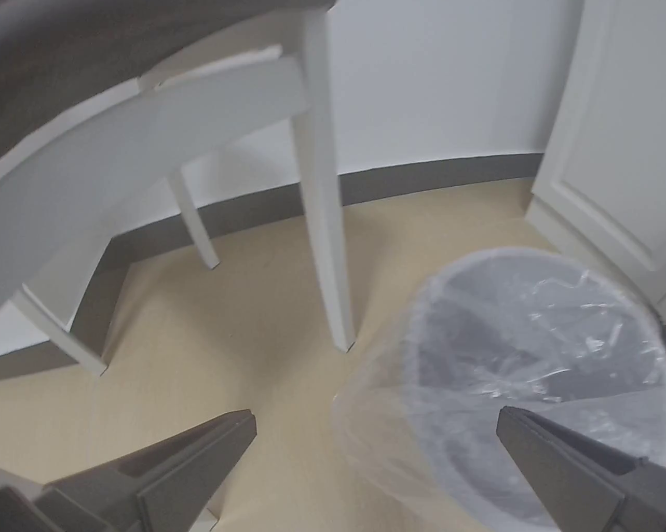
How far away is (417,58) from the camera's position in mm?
489

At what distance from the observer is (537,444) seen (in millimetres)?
51

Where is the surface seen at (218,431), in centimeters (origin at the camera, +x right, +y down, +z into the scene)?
(-3.8, 5.1, 7.4)

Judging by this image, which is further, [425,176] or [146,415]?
[425,176]

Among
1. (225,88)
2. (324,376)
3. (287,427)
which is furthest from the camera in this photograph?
(324,376)

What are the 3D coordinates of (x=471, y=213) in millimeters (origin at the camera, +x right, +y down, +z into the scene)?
(362, -145, 646)

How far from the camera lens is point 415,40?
460 millimetres

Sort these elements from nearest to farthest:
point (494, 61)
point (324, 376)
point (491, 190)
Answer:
point (324, 376)
point (494, 61)
point (491, 190)

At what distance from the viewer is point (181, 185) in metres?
0.458

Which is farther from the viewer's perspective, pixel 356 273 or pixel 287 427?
pixel 356 273

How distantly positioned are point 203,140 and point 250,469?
389 millimetres

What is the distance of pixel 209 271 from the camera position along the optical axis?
0.591 metres

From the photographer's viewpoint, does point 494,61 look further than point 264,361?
Yes

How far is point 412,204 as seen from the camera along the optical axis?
0.696 m

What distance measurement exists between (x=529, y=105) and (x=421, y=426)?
0.898m

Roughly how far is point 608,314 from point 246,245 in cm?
66.5

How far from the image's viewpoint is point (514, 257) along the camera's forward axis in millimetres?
205

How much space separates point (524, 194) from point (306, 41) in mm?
827

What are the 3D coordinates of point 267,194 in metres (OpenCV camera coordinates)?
(-0.161, -0.174, 0.641)

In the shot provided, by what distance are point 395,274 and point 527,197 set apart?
0.546 meters

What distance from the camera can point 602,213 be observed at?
36.7 cm

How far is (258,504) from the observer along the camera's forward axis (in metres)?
0.272

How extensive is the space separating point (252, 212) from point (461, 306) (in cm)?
58.0
